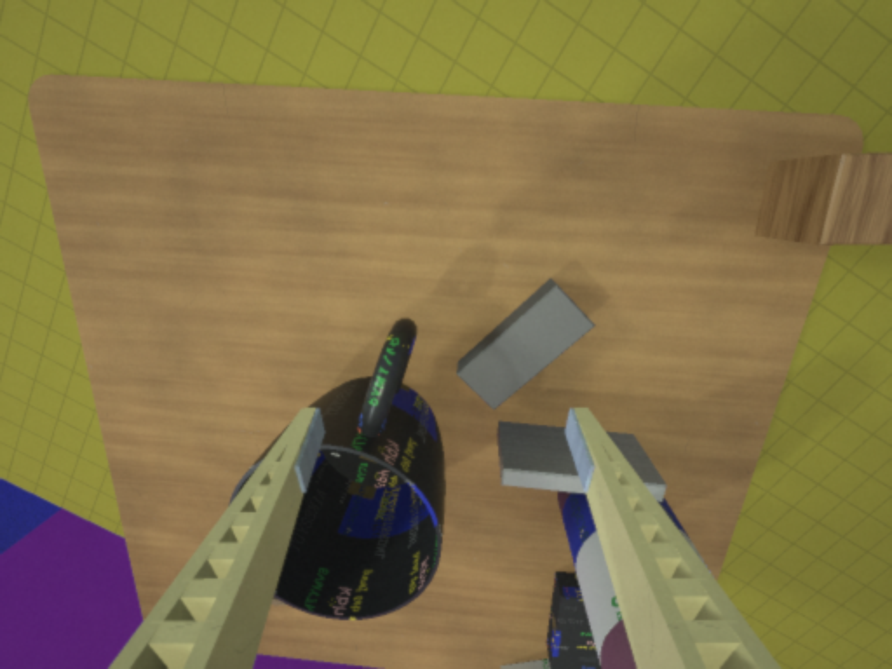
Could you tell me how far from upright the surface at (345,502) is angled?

10°

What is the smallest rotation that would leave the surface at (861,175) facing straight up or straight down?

0°

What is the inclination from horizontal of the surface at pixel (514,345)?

0°

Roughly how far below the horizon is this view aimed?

71°

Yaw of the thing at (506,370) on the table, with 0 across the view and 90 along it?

45°

